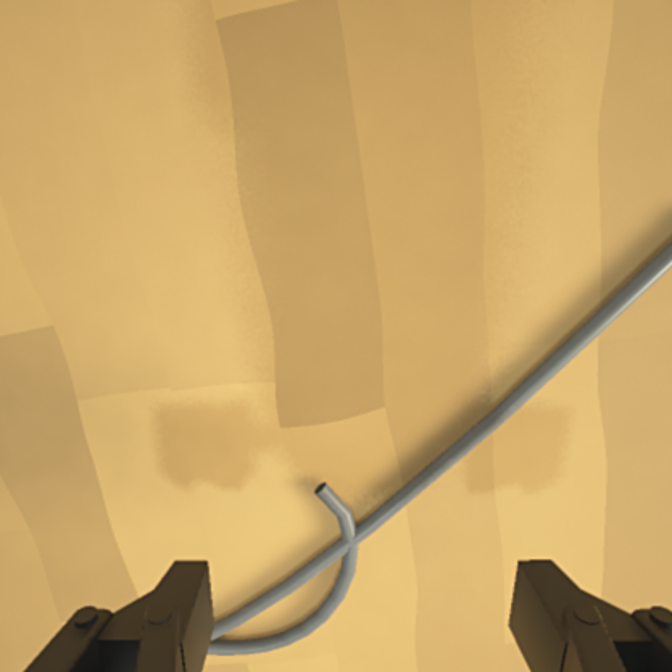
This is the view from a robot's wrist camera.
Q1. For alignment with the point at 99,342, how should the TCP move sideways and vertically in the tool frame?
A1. Left by 0.082 m, up by 0.051 m.

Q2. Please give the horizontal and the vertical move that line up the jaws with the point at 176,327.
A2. Left by 0.056 m, up by 0.056 m.

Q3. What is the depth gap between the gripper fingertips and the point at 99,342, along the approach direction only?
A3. Approx. 0.053 m.

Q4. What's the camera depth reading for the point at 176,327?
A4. Approx. 0.151 m.

